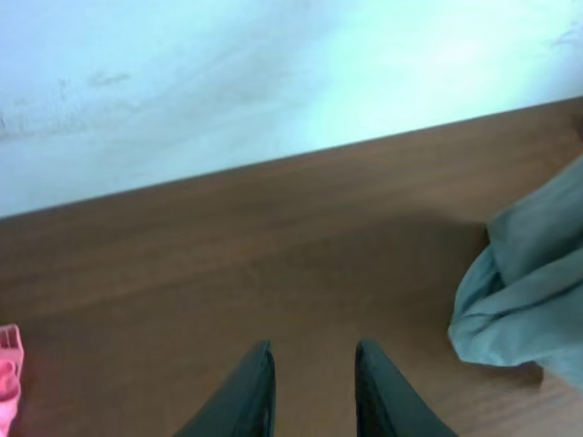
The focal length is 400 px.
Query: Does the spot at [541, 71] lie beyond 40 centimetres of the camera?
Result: yes
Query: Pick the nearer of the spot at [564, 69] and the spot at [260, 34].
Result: the spot at [260, 34]
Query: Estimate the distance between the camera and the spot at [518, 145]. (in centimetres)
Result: around 64.3 centimetres
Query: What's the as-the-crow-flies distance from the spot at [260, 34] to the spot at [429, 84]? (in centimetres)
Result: around 27.7 centimetres
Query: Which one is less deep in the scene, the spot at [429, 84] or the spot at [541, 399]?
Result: the spot at [541, 399]
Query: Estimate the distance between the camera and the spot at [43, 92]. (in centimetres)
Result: around 39.9 centimetres
